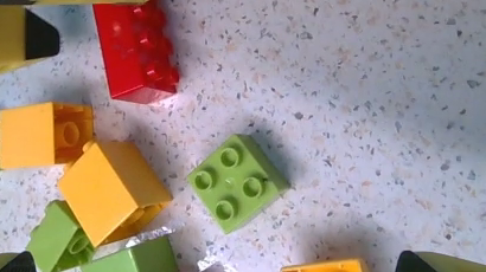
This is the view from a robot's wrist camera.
### Should the light green lego at (139,271) go left or right if it is to be horizontally centred in this photo?
Right

### Getting the green brick at (236,182) to the light green lego at (139,271) means moving it which way on screen, right or left?
Left

### To bring the light green lego at (139,271) over to the green brick at (236,182), does the robot need to move it down or up in the image?
Up

